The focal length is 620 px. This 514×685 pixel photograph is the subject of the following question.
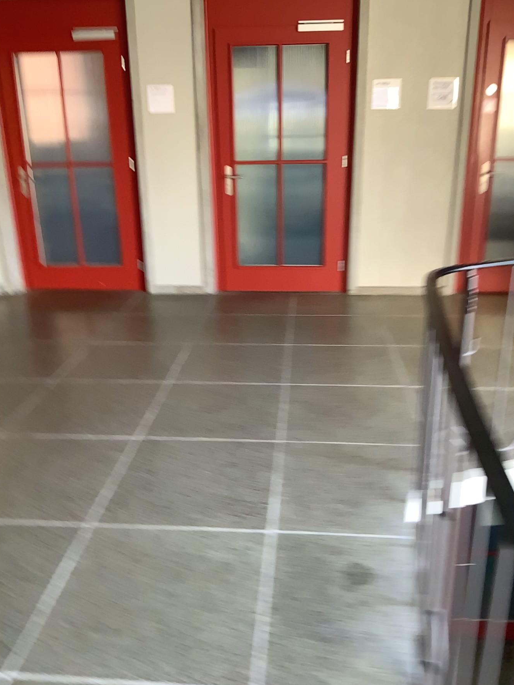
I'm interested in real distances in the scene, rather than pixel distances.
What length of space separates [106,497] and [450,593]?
157cm

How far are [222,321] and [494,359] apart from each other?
1.96 metres

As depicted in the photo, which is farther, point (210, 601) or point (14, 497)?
point (14, 497)

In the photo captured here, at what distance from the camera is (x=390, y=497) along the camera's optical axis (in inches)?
96.7

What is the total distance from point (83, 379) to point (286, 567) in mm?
2040

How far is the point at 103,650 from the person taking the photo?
1770mm

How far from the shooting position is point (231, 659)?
1.74 m

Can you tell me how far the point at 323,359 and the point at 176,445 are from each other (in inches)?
52.5

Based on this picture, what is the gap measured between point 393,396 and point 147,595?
1.82 meters

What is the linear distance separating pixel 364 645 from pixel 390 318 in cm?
314

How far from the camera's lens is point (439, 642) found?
147 centimetres

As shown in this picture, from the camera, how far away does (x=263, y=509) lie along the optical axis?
2.40 m

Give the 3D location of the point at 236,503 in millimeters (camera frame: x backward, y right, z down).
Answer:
(-2442, -79, 637)

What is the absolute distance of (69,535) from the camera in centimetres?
228

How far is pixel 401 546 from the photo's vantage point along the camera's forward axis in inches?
85.3

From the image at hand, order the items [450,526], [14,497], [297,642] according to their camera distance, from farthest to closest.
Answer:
1. [14,497]
2. [297,642]
3. [450,526]

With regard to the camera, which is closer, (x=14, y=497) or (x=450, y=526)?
(x=450, y=526)

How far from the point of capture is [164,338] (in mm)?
4329

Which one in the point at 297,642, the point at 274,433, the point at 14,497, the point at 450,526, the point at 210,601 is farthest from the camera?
the point at 274,433

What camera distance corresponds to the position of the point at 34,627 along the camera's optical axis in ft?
6.10

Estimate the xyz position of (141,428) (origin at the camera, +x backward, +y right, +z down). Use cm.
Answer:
(-307, -57, 43)

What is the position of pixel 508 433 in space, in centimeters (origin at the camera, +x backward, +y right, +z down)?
(-290, 119, 43)
